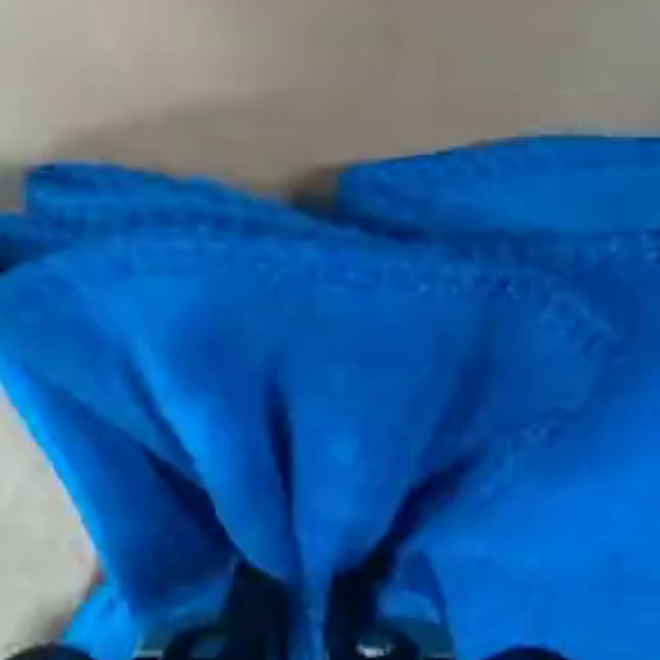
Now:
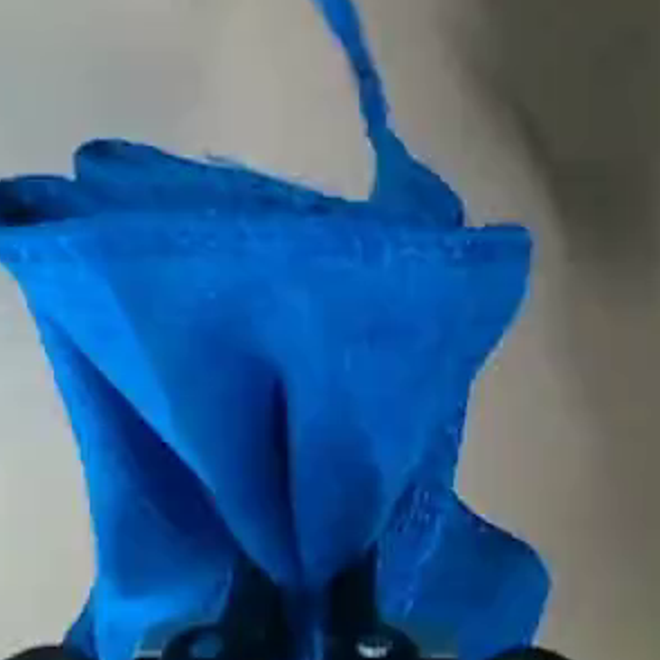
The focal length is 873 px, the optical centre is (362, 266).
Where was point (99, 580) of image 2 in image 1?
moved
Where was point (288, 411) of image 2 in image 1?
moved
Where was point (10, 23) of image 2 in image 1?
out of view
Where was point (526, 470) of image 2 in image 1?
out of view
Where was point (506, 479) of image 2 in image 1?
out of view
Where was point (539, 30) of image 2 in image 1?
out of view
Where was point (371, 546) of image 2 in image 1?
on the gripper
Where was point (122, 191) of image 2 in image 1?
moved
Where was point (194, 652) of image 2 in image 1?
on the gripper
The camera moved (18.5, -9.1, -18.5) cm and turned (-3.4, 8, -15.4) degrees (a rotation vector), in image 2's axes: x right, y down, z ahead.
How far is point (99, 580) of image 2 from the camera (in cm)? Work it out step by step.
Same point in image 1: it moved, so can't triangulate
Depth ≈ 14.3 cm
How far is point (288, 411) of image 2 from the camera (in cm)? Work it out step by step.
Same point in image 1: it moved, so can't triangulate
Depth ≈ 13.2 cm
